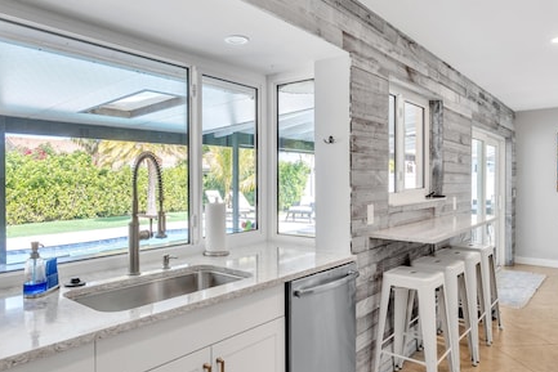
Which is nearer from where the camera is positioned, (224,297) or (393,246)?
(224,297)

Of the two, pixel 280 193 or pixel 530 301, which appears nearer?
pixel 280 193

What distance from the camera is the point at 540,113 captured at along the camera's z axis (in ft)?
21.8

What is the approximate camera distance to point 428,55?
363cm

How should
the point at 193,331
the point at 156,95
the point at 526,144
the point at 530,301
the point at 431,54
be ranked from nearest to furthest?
the point at 193,331, the point at 156,95, the point at 431,54, the point at 530,301, the point at 526,144

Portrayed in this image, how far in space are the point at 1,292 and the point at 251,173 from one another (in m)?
1.69

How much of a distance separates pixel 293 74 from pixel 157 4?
1.30m

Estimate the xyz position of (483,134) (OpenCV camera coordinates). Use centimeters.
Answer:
(274, -69, 576)

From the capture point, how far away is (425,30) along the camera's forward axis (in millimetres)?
3122

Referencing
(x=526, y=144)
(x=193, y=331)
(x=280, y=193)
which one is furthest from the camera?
(x=526, y=144)

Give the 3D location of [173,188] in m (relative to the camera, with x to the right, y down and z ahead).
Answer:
(-0.61, 0.01, 2.43)

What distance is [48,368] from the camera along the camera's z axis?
1.15 meters

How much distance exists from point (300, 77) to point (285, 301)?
63.0 inches

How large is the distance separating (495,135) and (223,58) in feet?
16.1

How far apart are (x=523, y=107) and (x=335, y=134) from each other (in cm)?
518

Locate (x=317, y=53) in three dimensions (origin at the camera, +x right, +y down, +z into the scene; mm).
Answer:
(227, -786, 2502)

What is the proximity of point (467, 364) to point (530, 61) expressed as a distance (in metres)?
2.78

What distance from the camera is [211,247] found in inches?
95.7

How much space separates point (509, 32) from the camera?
3.24 m

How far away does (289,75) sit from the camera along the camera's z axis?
296cm

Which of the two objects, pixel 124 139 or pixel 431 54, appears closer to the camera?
pixel 124 139

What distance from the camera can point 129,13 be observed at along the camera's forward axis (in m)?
1.87

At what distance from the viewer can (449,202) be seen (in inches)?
163
